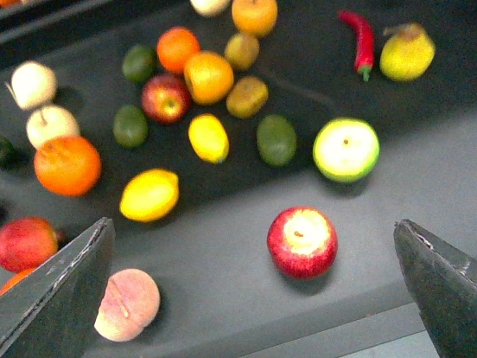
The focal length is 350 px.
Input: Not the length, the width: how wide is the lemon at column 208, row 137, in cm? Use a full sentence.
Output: The lemon at column 208, row 137 is roughly 6.0 centimetres across.
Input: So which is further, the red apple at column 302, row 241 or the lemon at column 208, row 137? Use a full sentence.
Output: Of the red apple at column 302, row 241 and the lemon at column 208, row 137, the more remote from the camera is the lemon.
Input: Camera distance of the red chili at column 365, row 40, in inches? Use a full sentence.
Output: The camera sees the red chili at column 365, row 40 at a depth of 24.2 inches.
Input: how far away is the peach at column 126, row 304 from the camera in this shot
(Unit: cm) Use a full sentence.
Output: Seen from the camera, the peach at column 126, row 304 lies at a depth of 41.7 centimetres.
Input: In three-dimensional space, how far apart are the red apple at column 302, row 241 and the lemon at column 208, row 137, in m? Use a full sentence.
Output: The real-world distance between the red apple at column 302, row 241 and the lemon at column 208, row 137 is approximately 0.221 metres.
